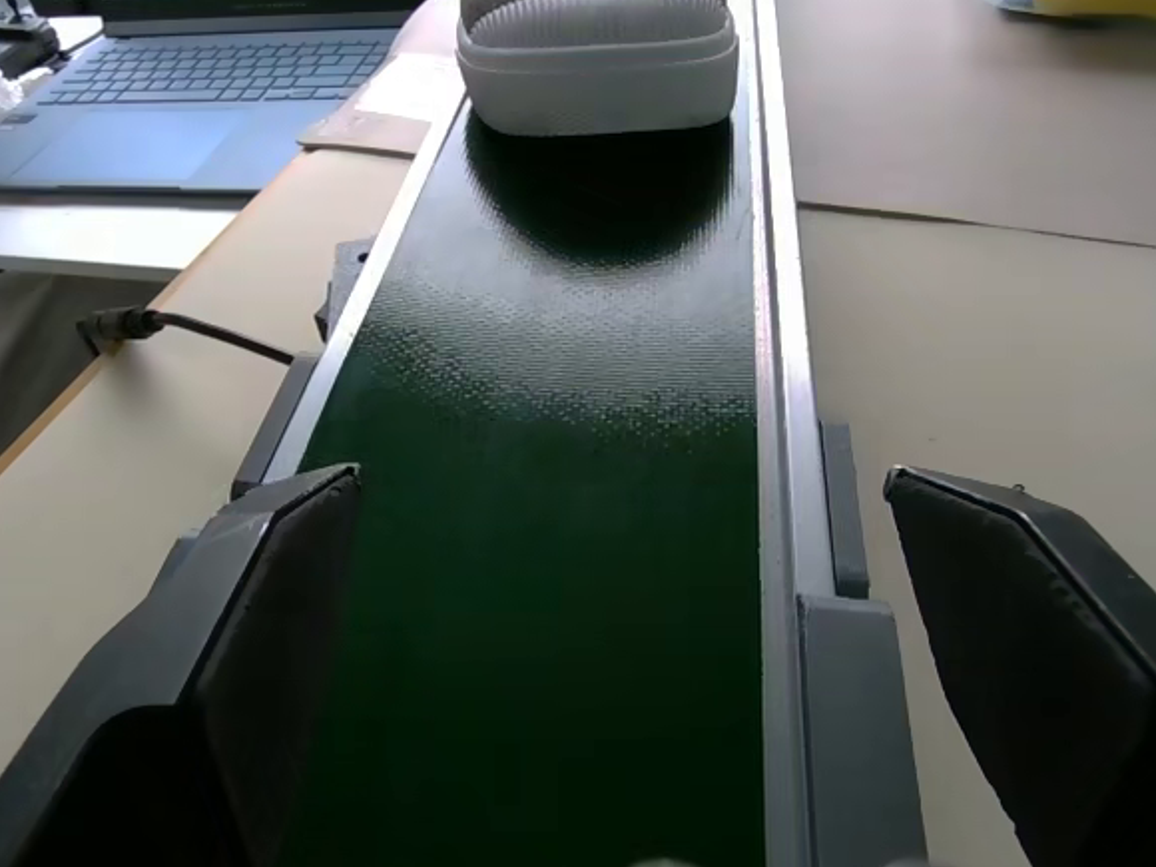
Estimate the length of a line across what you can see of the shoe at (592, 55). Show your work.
Actual size ≈ 7.4 cm
Opposite edges: (457, 55), (736, 55)
Size in pixels = 736 − 457 = 279 px
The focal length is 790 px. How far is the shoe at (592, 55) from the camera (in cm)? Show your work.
Depth = focal length × actual size / size in pixels = 790 × 7.4 / 279 = 21.0 cm
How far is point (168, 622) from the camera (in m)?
0.065
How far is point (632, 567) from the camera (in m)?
0.134
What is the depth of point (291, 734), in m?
0.075
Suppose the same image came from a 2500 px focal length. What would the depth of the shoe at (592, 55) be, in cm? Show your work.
Depth = focal length × actual size / size in pixels = 2500 × 7.4 / 279 = 66.3 cm
